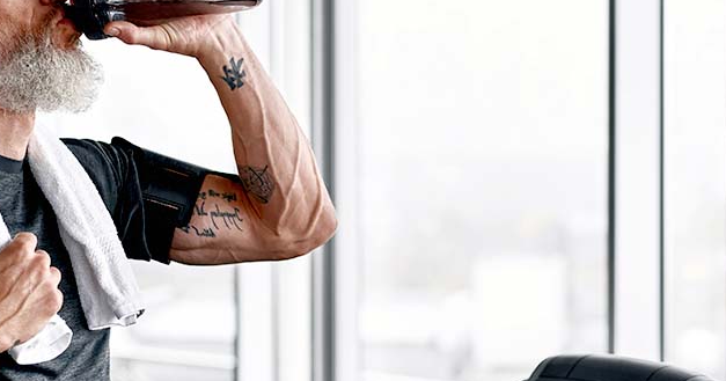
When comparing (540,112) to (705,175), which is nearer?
(705,175)

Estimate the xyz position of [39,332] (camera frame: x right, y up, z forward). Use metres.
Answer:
(-0.34, -0.15, 1.25)

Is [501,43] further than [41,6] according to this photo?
Yes

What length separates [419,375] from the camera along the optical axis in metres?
8.04

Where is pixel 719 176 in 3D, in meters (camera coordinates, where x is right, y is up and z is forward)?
(0.70, 0.03, 2.45)

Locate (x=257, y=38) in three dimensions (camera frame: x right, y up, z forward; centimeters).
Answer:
(-30, 43, 337)

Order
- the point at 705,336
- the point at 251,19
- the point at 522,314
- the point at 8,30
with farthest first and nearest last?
the point at 522,314 > the point at 705,336 > the point at 251,19 > the point at 8,30

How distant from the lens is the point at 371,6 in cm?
339

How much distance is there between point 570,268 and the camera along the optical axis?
359 inches

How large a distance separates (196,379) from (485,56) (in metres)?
2.62

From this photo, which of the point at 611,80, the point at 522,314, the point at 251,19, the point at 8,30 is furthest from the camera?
the point at 522,314

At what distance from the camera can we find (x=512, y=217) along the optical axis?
343 inches

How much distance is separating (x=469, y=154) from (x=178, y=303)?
3194 millimetres

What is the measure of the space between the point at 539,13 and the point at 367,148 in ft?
9.80

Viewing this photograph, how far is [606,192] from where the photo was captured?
2546mm

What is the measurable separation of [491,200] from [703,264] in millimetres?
2472

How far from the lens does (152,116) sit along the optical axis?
155 inches

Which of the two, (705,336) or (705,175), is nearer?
(705,175)

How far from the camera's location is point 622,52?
8.23 ft

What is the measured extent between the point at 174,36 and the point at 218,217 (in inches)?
9.9

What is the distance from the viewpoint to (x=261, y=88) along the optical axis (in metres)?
1.55

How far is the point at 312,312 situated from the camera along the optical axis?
3.28 metres

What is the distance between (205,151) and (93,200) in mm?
2361
